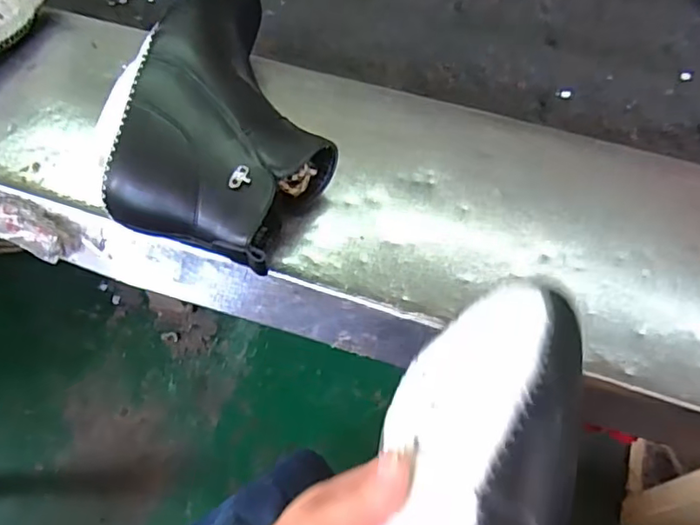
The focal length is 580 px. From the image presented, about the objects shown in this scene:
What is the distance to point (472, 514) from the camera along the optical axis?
259mm

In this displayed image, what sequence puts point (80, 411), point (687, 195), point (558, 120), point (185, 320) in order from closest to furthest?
point (687, 195)
point (558, 120)
point (80, 411)
point (185, 320)

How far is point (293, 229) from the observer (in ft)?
1.50

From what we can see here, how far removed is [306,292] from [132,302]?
2.834ft

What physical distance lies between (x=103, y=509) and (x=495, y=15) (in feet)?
3.18

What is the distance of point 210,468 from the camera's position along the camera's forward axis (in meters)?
1.01

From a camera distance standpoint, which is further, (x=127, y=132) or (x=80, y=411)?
(x=80, y=411)

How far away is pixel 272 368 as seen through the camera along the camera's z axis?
3.683ft

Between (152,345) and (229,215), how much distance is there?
821mm

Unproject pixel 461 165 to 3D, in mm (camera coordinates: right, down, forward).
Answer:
(91, -80, 504)

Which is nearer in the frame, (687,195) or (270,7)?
(687,195)

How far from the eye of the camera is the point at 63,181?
1.599ft

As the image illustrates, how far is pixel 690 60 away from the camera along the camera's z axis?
65.1 cm

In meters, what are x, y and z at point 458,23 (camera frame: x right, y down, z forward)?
(0.116, -0.262, 0.674)

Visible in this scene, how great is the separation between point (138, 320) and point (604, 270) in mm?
954

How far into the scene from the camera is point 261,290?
44.4cm

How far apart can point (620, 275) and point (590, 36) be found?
0.33 m

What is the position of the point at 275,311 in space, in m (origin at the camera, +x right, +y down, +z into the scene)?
(-0.060, 0.039, 0.450)

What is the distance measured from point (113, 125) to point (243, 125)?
0.09 metres

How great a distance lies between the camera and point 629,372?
1.355 feet

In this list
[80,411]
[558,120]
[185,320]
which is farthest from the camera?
[185,320]

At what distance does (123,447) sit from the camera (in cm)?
101.5

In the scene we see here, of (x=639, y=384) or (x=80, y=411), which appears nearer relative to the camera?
(x=639, y=384)
